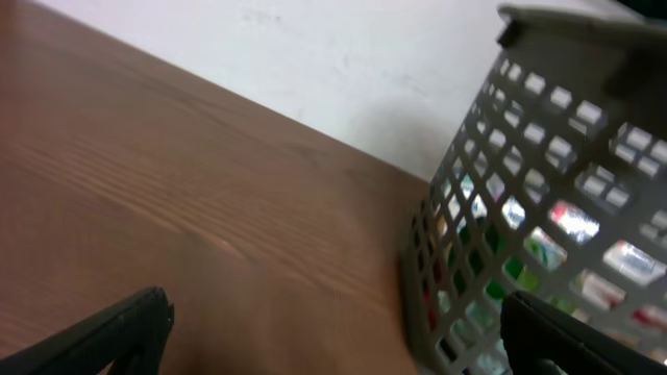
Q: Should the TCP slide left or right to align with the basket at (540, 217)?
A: Right.
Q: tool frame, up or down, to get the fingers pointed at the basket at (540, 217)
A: It's down in the gripper's frame.
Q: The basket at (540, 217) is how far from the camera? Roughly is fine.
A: Maybe 19 cm.
